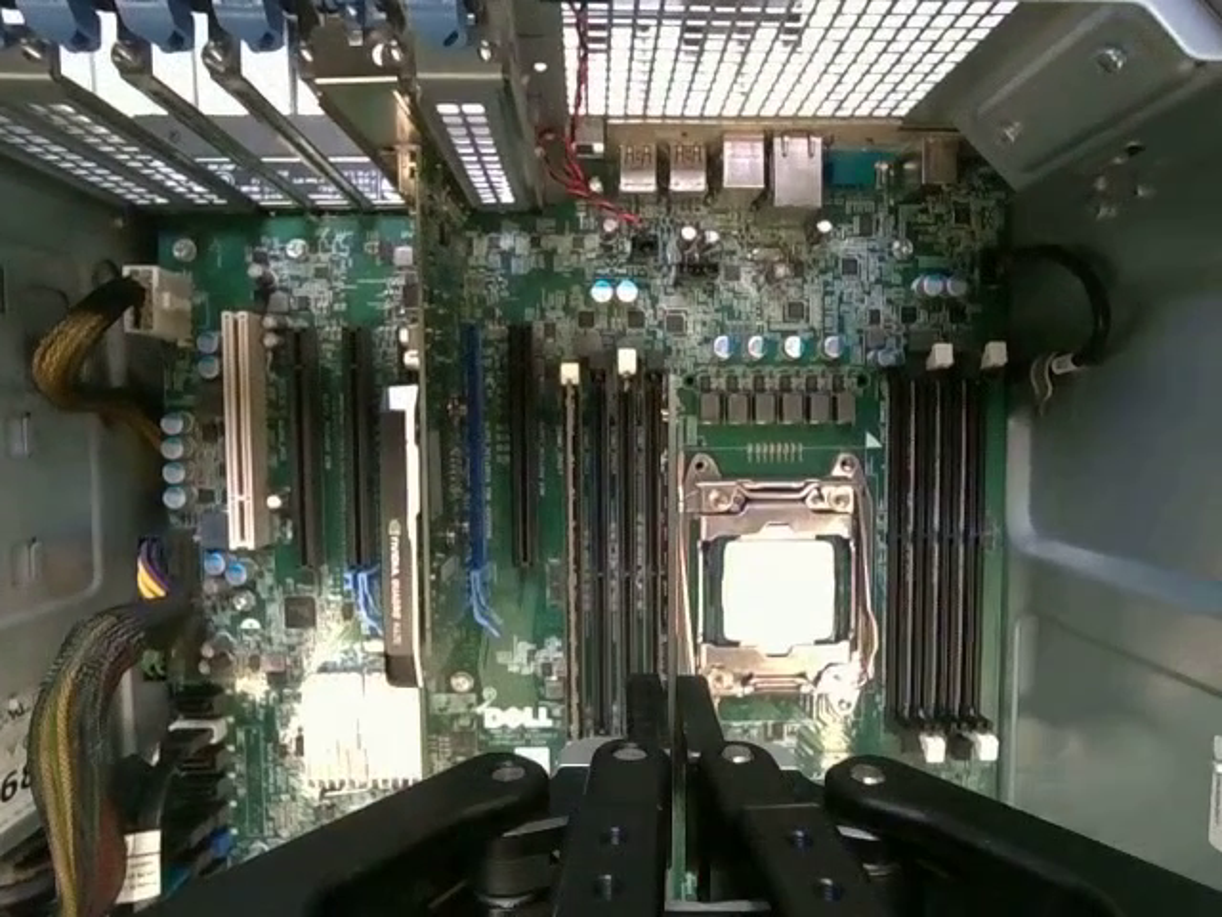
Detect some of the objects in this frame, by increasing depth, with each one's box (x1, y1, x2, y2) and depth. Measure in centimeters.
- multicolored cable bundle: [29, 594, 189, 917], 20.4 cm
- multicolored cable bundle: [31, 277, 160, 449], 21.3 cm
- green computer motherboard: [160, 151, 1006, 856], 23.5 cm
- black cable: [1010, 245, 1111, 367], 24.4 cm
- multicolored cable bundle: [137, 539, 170, 600], 24.7 cm
- black RAM slot: [563, 384, 588, 737], 25.9 cm
- white PCI slot: [221, 311, 273, 550], 26.6 cm
- red wire: [538, 0, 640, 224], 26.9 cm
- black cable: [132, 728, 212, 831], 26.9 cm
- black RAM slot: [284, 329, 325, 569], 27.2 cm
- black RAM slot: [342, 329, 380, 567], 27.4 cm
- black RAM slot: [506, 325, 538, 567], 28.3 cm
- black RAM slot: [617, 376, 643, 678], 28.3 cm
- black RAM slot: [584, 371, 617, 734], 28.4 cm
- black RAM slot: [640, 371, 666, 672], 28.4 cm
- black RAM slot: [936, 374, 964, 722], 28.6 cm
- black RAM slot: [960, 380, 987, 728], 28.8 cm
- black RAM slot: [884, 373, 913, 724], 29.1 cm

